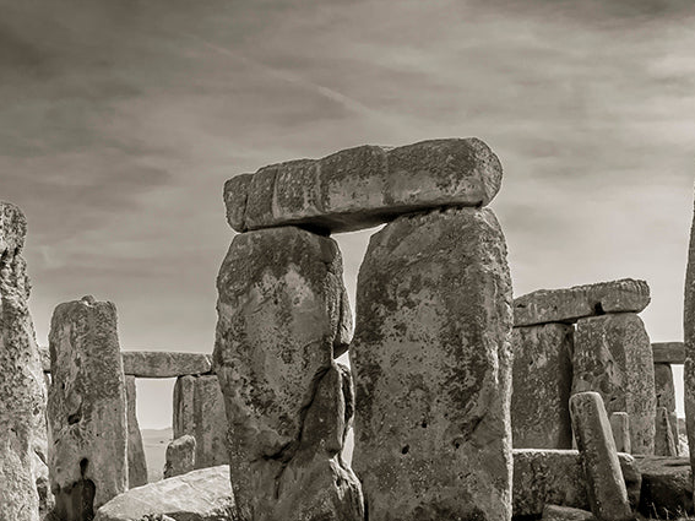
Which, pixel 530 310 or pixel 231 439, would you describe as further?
pixel 530 310

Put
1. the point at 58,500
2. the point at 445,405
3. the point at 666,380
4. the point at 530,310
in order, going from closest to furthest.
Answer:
the point at 445,405, the point at 58,500, the point at 530,310, the point at 666,380

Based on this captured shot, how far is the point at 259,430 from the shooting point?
1419cm

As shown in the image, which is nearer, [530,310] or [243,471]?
[243,471]

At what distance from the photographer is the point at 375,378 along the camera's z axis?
13723 mm

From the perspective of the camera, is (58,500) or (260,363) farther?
(58,500)

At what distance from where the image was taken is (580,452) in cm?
1471

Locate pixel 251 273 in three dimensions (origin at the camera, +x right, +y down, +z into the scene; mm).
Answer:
(-1150, 187, 14647)

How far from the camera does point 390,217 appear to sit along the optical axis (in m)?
14.3

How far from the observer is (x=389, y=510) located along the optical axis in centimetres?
1322

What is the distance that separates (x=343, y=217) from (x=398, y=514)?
3.69 m

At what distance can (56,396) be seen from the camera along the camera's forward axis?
18.1 meters

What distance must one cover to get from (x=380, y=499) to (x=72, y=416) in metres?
6.27

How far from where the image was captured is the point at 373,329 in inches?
545

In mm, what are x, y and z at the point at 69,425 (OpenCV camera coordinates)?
(-4096, 2480, 17717)

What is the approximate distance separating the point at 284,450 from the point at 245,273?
2.24 m

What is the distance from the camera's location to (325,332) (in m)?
14.4

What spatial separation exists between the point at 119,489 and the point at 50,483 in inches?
46.3

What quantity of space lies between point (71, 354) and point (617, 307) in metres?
10.1

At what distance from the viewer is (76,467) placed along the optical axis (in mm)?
17653

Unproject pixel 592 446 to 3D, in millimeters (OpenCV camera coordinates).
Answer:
(3001, 2277, 14068)

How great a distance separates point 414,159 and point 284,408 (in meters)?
3.33

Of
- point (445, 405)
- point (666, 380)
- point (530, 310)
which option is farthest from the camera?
point (666, 380)
